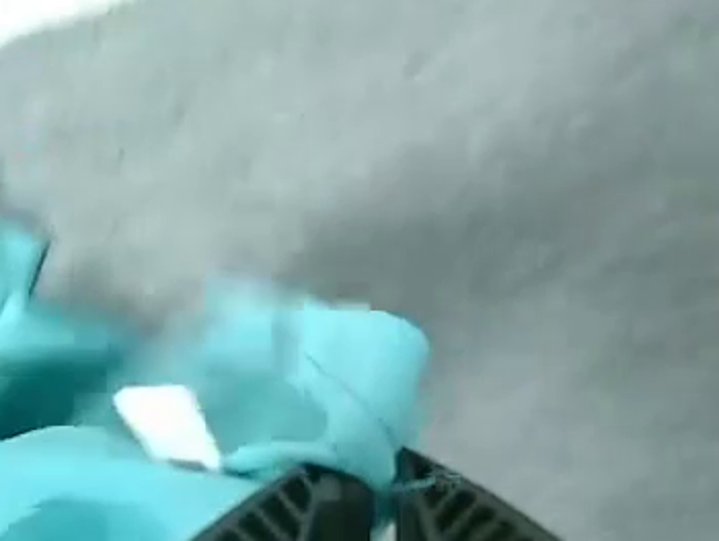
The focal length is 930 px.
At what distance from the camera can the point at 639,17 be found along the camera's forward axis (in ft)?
0.910

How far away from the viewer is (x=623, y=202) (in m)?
0.263

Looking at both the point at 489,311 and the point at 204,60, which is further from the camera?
the point at 204,60

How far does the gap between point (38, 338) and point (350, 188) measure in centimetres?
10.0

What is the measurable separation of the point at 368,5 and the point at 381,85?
0.096ft

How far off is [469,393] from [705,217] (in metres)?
0.083

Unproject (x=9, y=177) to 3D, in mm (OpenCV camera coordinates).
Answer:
(-118, -31, 327)

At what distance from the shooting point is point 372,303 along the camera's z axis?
27.7 centimetres

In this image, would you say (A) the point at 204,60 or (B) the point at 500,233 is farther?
(A) the point at 204,60

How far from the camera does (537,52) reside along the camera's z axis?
0.284 metres

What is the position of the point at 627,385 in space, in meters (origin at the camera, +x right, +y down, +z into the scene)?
(0.074, 0.032, 0.249)

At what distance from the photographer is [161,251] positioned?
0.992 ft

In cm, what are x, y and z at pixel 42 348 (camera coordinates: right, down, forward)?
(-8.9, 2.2, 26.9)

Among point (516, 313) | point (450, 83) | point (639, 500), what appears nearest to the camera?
point (639, 500)

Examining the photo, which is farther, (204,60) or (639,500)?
(204,60)

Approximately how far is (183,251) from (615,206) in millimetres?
135

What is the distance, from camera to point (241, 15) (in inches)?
12.56

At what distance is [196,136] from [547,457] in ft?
0.504

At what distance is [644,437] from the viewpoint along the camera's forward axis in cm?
24.4

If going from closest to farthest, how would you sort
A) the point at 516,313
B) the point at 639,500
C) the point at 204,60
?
the point at 639,500, the point at 516,313, the point at 204,60

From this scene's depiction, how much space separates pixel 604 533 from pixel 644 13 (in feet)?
0.503

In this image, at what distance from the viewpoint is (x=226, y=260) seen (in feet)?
0.968

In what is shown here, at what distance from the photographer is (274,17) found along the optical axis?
315 mm
